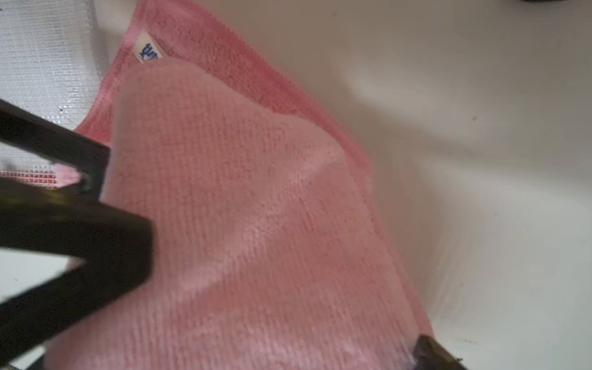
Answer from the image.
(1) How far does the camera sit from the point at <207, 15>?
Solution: 13.5 centimeters, roughly.
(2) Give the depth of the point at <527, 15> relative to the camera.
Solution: The camera is 13.5 centimeters from the point at <527, 15>.
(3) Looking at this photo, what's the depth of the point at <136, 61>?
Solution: Its depth is about 14.1 centimeters.
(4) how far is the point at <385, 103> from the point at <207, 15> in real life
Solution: It's about 8.5 centimeters.
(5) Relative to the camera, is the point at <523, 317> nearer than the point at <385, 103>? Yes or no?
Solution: No
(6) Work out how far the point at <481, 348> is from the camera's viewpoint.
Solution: It's about 18.7 centimeters away.
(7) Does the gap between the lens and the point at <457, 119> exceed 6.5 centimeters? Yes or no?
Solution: Yes
